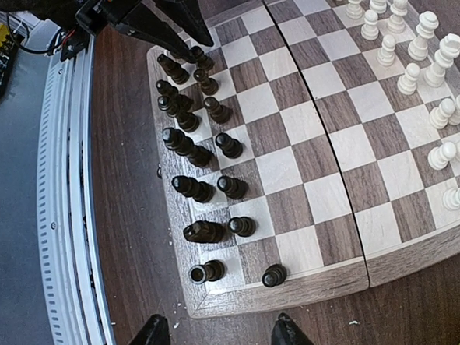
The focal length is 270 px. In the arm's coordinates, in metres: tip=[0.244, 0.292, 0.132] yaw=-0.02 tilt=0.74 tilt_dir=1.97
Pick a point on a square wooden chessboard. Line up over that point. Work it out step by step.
Square wooden chessboard: at (343, 200)
Spot straight below the gripper: (266, 290)
Gap right in the picture: about 0.060 m
Gap up in the picture: about 0.060 m
Picture right, in the arm's axes = (cos(yaw), sin(yaw)) = (cos(-0.02), sin(-0.02)) = (1.000, -0.020)
Picture up, in the arm's axes = (-sin(yaw), cos(yaw)) = (0.020, 1.000)
Move = gap right * picture right + gap up * picture up = 0.060 * (1.000, -0.020) + 0.060 * (0.020, 1.000) = (0.061, 0.059) m
Target = tip + move = (0.244, 0.292) + (0.061, 0.059) = (0.305, 0.351) m
Length of the move = sqrt(0.061^2 + 0.059^2) = 0.085 m
Lined up before the move (within 0.02 m)? 0.085 >= 0.02, so no
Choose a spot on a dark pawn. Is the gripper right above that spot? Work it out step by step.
Dark pawn: at (230, 146)
Spot straight below the gripper: (266, 290)
Gap right in the picture: about -0.017 m
Gap up in the picture: about 0.105 m
Picture right, in the arm's axes = (cos(yaw), sin(yaw)) = (cos(-0.02), sin(-0.02)) = (1.000, -0.020)
Picture up, in the arm's axes = (-sin(yaw), cos(yaw)) = (0.020, 1.000)
Move = gap right * picture right + gap up * picture up = -0.017 * (1.000, -0.020) + 0.105 * (0.020, 1.000) = (-0.015, 0.105) m
Target = tip + move = (0.244, 0.292) + (-0.015, 0.105) = (0.229, 0.397) m
Length of the move = sqrt((-0.015)^2 + 0.105^2) = 0.106 m
Lined up (within 0.02 m)? 0.106 >= 0.02, so no
